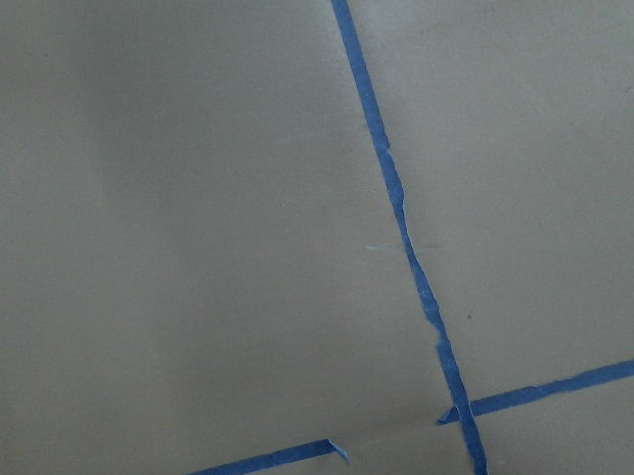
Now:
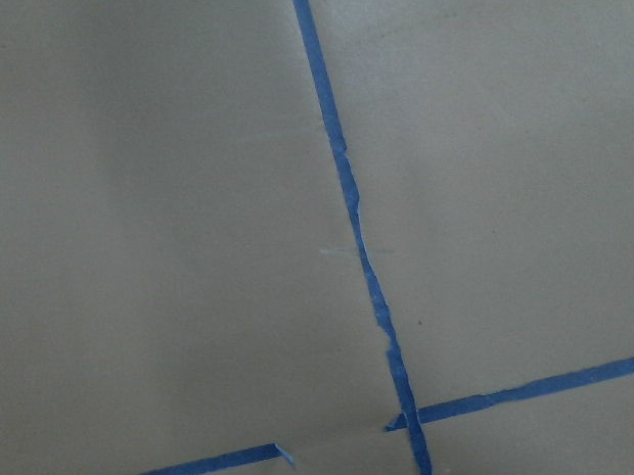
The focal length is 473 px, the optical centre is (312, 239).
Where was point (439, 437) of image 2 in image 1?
[492, 429]
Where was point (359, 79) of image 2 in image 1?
[400, 76]
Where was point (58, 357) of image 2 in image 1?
[108, 360]
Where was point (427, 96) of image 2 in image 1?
[469, 91]
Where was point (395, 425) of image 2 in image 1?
[447, 418]
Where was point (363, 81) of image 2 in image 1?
[404, 78]
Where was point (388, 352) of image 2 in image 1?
[438, 347]
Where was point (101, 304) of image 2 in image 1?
[150, 307]
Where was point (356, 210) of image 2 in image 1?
[401, 207]
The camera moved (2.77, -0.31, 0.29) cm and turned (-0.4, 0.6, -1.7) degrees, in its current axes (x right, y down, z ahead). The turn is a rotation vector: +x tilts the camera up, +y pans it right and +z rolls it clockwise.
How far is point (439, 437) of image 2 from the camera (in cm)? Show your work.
In image 1: (492, 429)
Lens distortion: small
Corrected for the turn = (492, 429) rotated by (0.4, -0.6, 1.7) degrees = (480, 430)
Shift in x = 480 - 439 = 41 px
Pixels from centre = 480 - 312 = 168 px
Depth = (focal length · move right - pixels from centre · move ahead) / shift = (473 · 2.77 - 168 · 0.29) / 41 = (1310.21 - 48.72) / 41 = 1261.49 / 41 = 30.8 cm
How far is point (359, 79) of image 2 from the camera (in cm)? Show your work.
In image 1: (400, 76)
Lens distortion: small
Corrected for the turn = (400, 76) rotated by (0.4, -0.6, 1.7) degrees = (400, 75)
Shift in x = 400 - 359 = 41 px
Pixels from centre = 400 - 312 = 88 px
Depth = (focal length · move right - pixels from centre · move ahead) / shift = (473 · 2.77 - 88 · 0.29) / 41 = (1310.21 - 25.52) / 41 = 1284.69 / 41 = 31.3 cm
